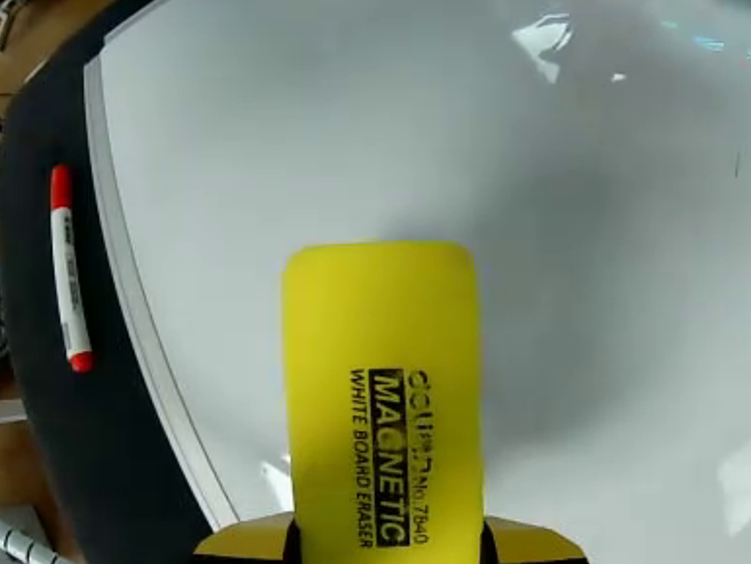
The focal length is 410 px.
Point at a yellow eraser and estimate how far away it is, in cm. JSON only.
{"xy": [383, 315], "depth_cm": 9.3}
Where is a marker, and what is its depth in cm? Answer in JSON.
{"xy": [61, 178], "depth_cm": 19.2}
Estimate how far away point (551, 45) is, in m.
0.171
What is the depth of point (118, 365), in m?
0.190
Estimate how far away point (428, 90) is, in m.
0.176
